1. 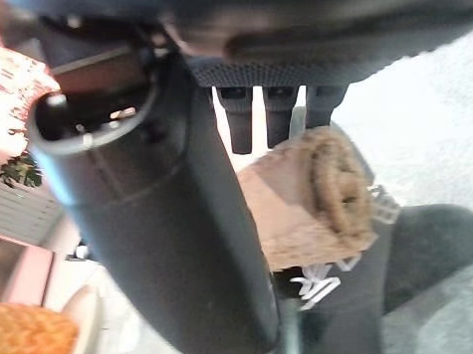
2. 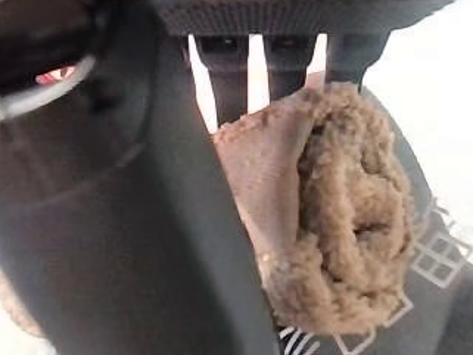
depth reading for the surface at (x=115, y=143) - 5.5 cm.
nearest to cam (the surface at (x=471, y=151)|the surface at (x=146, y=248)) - The surface at (x=146, y=248).
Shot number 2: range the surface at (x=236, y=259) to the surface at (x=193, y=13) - 4.2 cm.
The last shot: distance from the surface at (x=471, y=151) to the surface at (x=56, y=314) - 64.3 cm.
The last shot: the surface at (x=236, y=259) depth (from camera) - 8.0 cm.
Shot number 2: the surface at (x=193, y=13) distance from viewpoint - 6.7 cm.
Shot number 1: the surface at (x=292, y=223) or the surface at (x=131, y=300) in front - The surface at (x=131, y=300).
